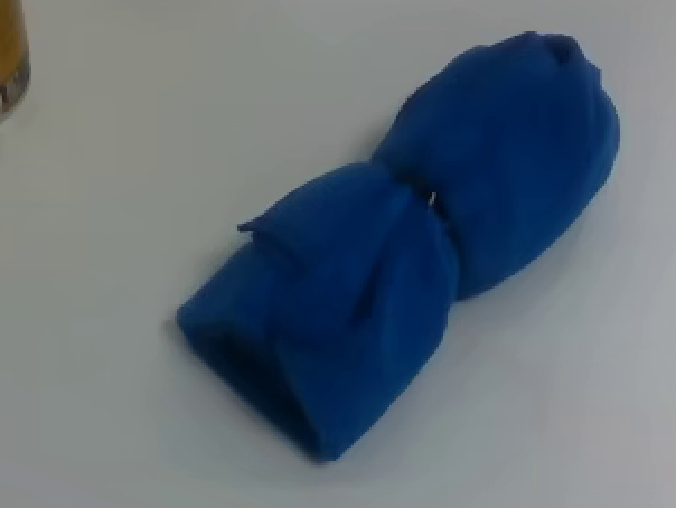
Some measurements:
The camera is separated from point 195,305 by 41.4 cm.
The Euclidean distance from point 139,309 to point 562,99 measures 15.1 cm.
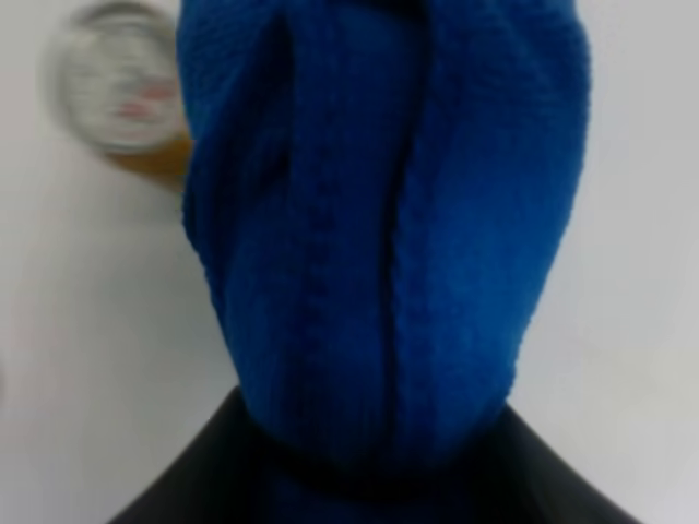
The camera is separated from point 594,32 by 31.6 cm.
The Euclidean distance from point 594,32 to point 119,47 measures 21.6 cm.
